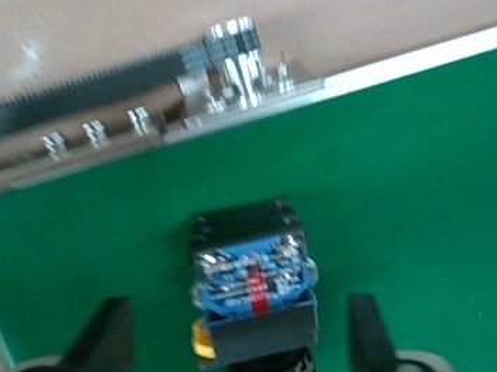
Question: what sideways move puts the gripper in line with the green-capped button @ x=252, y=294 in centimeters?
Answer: Right by 0.4cm

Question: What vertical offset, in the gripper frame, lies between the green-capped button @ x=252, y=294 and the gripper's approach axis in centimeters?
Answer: Up by 0.8cm

